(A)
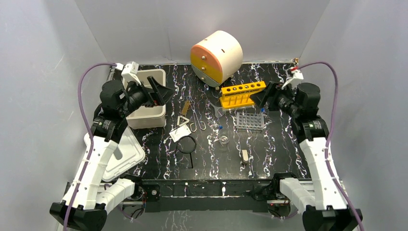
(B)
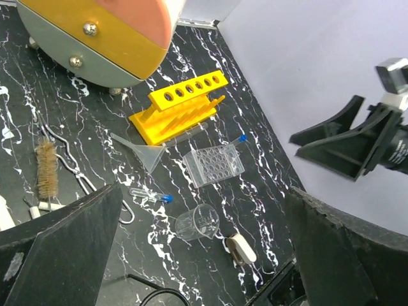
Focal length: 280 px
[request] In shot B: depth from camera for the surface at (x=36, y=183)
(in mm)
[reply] 412 mm.
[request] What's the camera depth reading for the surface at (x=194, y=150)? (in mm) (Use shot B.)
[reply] 627 mm.
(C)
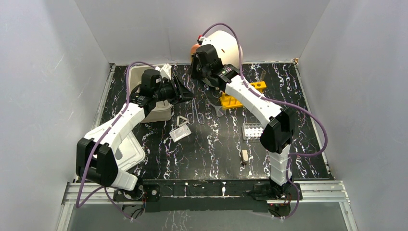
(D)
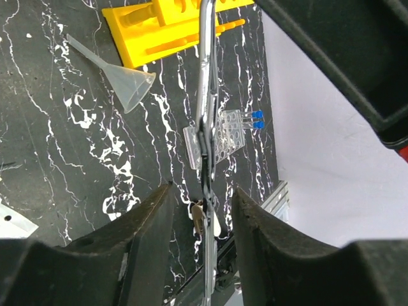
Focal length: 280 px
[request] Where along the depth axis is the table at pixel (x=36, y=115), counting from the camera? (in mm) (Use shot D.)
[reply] 283 mm.
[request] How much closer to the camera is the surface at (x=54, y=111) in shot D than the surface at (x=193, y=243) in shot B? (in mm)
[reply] 233 mm.
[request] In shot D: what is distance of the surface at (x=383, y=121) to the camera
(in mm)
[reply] 86 mm.
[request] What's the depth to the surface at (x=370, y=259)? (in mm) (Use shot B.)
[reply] 71 mm.
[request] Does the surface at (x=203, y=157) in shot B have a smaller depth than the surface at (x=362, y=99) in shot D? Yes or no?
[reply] No.
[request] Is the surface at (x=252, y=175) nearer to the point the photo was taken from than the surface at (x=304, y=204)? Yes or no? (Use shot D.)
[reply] Yes.
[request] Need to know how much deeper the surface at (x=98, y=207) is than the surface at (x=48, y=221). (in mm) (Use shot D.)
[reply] 48 mm.
